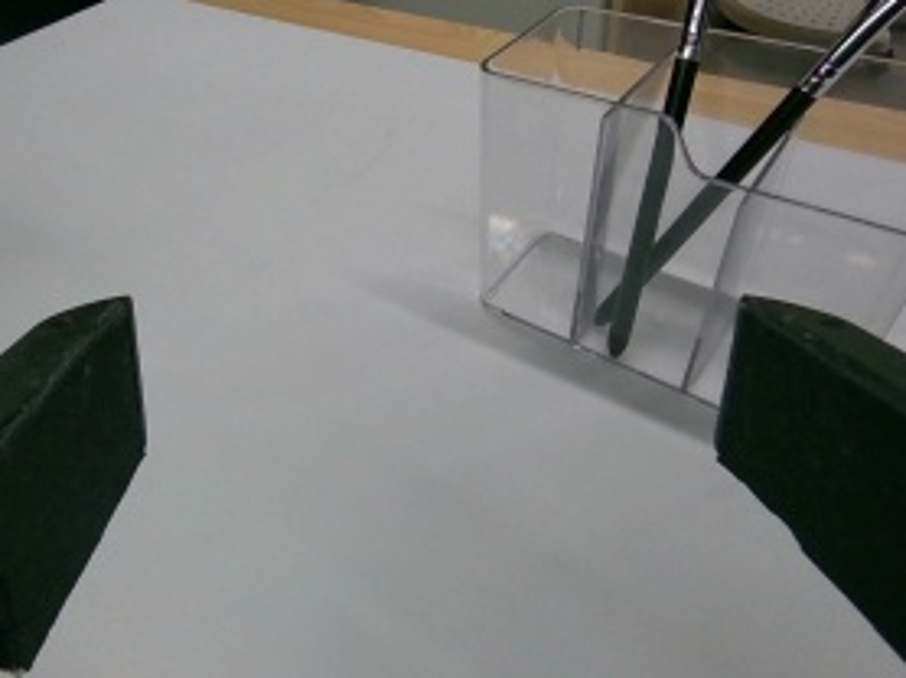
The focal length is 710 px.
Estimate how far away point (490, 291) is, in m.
0.278
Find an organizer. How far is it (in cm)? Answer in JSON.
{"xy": [822, 233], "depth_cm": 17.8}
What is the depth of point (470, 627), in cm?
19.0
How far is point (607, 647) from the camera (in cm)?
18.3
